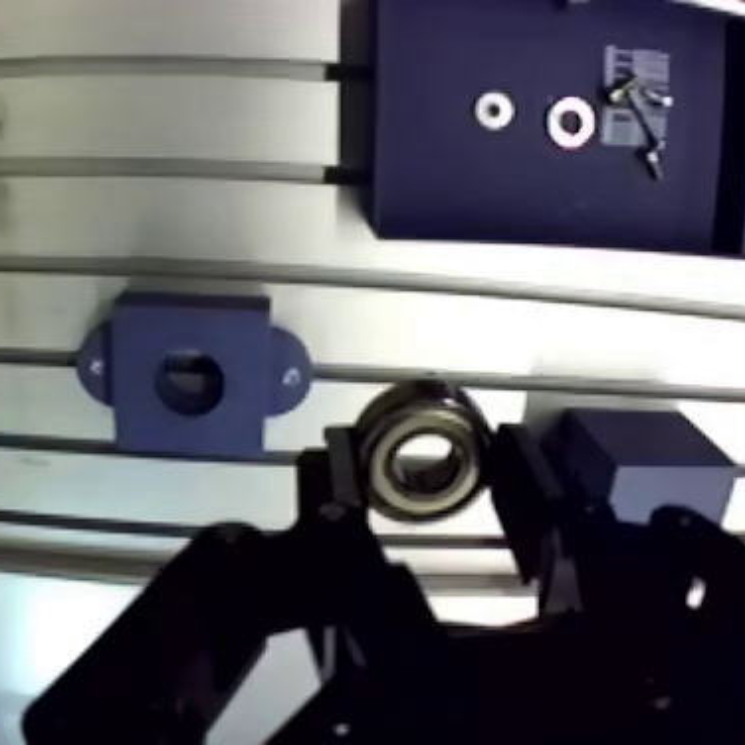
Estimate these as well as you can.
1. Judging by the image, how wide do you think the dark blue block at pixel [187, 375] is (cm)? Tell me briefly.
7.9 centimeters, roughly.
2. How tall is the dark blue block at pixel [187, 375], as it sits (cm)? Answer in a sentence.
I'd say 2.6 centimeters.
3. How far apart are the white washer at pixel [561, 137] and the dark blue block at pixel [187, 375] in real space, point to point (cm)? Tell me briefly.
21.7 centimeters or so.
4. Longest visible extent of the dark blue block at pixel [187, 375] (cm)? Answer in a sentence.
I'd say 11.8 centimeters.
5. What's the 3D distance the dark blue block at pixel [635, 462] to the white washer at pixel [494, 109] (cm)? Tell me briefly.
Looks like 18.0 centimeters.
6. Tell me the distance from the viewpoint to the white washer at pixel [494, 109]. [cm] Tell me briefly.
33.3 centimeters.
